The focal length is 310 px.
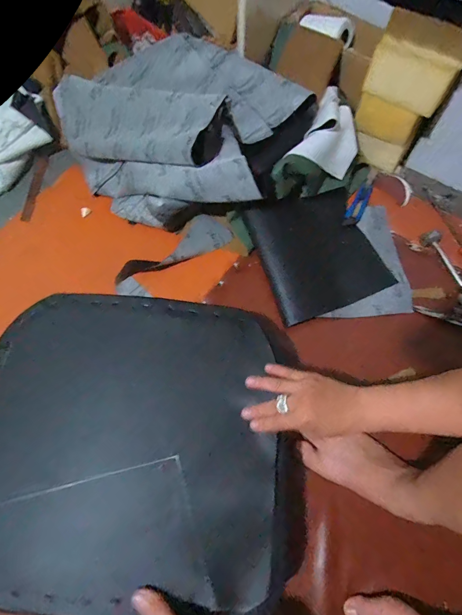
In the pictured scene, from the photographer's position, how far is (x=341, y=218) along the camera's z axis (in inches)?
27.23

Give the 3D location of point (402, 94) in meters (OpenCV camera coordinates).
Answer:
(0.334, -0.414, 0.605)

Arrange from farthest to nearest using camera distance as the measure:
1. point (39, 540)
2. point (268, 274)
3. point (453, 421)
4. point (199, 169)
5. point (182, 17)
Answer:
point (182, 17) > point (268, 274) > point (199, 169) > point (39, 540) > point (453, 421)

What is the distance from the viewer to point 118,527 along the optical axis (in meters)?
0.408

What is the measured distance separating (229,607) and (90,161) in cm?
83.5

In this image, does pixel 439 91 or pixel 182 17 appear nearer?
pixel 439 91

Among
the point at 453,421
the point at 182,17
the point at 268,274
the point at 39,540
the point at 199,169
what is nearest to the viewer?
the point at 453,421

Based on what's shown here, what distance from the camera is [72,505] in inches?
16.41

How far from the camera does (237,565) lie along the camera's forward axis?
39.2 centimetres

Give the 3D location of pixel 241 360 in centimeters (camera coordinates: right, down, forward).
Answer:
(1.7, 8.6, 50.3)

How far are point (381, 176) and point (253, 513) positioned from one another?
734 mm

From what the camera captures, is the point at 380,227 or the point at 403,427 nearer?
the point at 403,427

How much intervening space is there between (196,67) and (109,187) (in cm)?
32.4

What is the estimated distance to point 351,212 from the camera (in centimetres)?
69.3

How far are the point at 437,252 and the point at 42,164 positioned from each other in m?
0.914

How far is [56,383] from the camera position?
20.07 inches

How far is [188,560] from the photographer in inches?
15.48

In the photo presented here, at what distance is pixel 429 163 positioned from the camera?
0.724 metres

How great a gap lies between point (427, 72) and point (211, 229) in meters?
0.483

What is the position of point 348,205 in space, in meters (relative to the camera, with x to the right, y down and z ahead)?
(0.263, -0.229, 0.695)

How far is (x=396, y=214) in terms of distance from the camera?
703 mm

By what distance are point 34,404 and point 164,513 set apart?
0.865 ft
